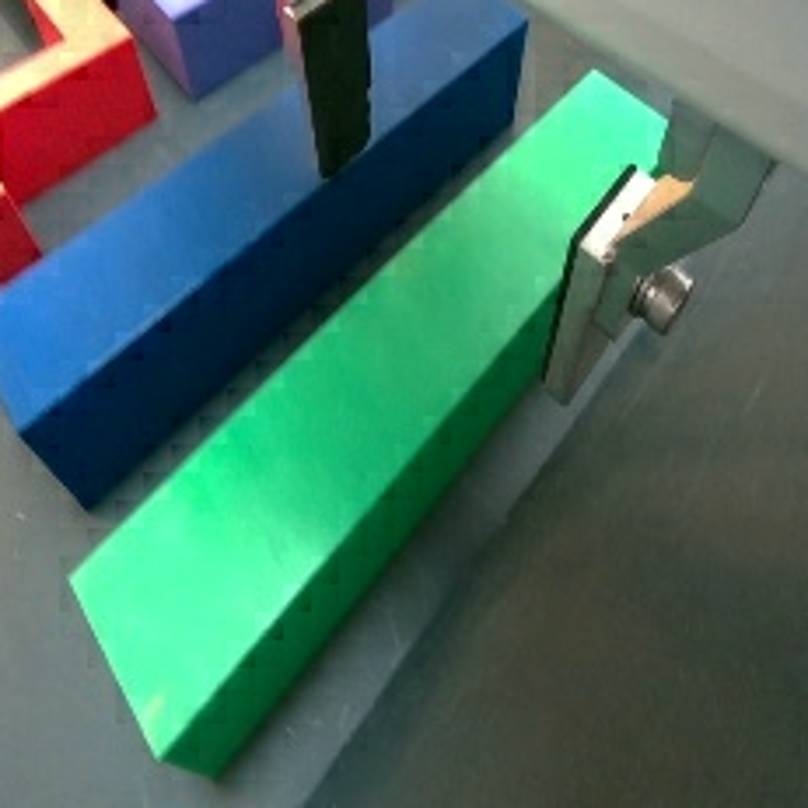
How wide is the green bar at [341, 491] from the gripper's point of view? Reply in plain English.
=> The true width of the green bar at [341, 491] is 5.2 cm.
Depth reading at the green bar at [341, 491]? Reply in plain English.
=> From the look of it, the green bar at [341, 491] is 12.6 cm from the camera.
